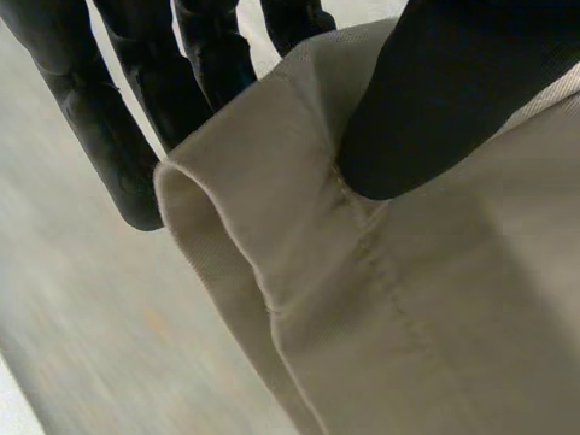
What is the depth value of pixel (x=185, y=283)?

75.5cm

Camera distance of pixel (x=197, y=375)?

71.8cm

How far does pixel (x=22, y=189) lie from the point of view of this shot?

77.4cm

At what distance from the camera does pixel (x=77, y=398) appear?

70.5cm

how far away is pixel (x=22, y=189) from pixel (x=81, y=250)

14.8cm

